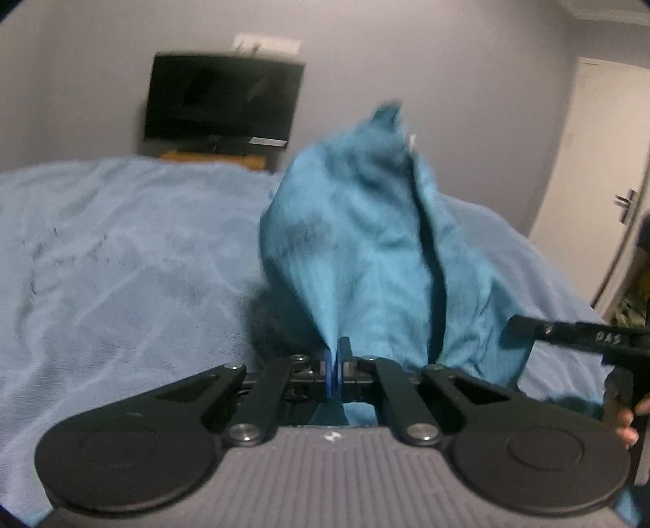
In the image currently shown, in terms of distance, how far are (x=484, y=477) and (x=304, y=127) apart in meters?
1.80

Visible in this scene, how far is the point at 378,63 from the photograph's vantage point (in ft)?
4.79

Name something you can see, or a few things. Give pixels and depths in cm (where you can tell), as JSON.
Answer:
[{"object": "dark flat screen", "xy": [222, 102], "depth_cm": 137.2}, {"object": "teal woven garment", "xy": [366, 252]}, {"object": "white door", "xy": [597, 142]}, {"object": "light blue fleece blanket", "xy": [122, 252], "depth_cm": 36.1}, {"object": "grey wall", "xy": [467, 81], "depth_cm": 155.8}]

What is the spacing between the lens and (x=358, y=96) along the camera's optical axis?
1.55 m

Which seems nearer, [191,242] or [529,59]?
[191,242]

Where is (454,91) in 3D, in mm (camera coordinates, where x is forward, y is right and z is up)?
(1589, 807, 1195)

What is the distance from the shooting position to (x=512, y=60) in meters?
1.48

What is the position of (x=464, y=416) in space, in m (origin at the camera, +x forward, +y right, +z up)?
(0.065, 0.033, -0.034)

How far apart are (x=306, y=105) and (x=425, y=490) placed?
180.5 cm

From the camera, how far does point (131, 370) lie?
0.22 meters

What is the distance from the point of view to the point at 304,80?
57.50 inches

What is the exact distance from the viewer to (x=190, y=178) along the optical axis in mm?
648

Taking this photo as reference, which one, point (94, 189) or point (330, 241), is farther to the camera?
point (94, 189)

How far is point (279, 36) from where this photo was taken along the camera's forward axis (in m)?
1.31

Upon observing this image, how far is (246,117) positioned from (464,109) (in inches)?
53.99

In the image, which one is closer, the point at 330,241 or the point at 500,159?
the point at 330,241

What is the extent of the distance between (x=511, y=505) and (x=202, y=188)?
0.71m

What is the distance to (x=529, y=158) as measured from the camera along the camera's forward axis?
190.7 cm
